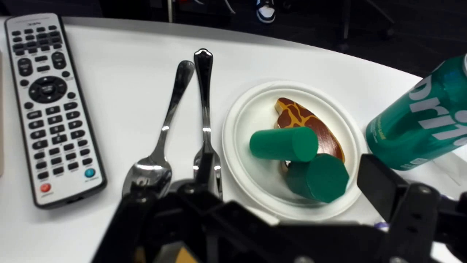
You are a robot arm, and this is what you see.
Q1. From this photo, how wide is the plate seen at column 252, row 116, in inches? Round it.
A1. Something like 6 in.

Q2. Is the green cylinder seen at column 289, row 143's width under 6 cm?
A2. yes

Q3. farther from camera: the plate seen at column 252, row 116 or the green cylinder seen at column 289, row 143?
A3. The plate.

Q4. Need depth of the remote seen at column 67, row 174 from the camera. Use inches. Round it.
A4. It's roughly 8 in from the lens.

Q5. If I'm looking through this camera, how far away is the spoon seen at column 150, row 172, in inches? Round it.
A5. Maybe 8 in.

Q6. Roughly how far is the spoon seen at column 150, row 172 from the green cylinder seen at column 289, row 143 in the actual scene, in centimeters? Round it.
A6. It comes to 11 cm.

